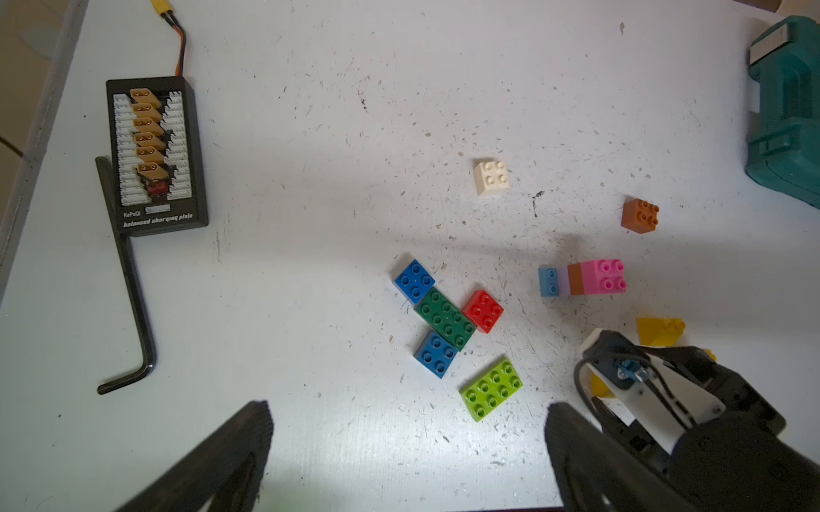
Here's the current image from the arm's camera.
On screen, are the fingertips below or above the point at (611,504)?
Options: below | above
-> above
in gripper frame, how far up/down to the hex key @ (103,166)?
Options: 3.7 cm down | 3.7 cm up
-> 3.7 cm up
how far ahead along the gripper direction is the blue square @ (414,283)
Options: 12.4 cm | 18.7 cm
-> 18.7 cm
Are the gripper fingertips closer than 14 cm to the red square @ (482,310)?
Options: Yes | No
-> No
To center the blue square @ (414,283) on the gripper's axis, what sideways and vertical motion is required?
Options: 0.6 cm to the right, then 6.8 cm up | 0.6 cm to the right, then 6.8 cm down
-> 0.6 cm to the right, then 6.8 cm down
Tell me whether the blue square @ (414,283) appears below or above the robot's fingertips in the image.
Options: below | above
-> above
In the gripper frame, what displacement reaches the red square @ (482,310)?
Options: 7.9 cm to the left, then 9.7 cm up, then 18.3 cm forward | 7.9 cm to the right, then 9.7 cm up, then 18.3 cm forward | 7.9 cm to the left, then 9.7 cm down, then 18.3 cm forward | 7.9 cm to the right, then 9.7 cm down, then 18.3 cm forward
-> 7.9 cm to the right, then 9.7 cm down, then 18.3 cm forward
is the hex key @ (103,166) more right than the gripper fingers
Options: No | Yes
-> No
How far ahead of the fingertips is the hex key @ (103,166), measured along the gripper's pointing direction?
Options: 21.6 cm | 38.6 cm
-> 21.6 cm
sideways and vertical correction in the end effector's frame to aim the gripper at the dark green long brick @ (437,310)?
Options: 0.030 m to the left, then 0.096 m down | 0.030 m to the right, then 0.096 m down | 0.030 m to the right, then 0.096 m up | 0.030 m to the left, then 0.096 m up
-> 0.030 m to the right, then 0.096 m down
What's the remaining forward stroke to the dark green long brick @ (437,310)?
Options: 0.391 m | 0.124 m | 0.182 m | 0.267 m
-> 0.182 m
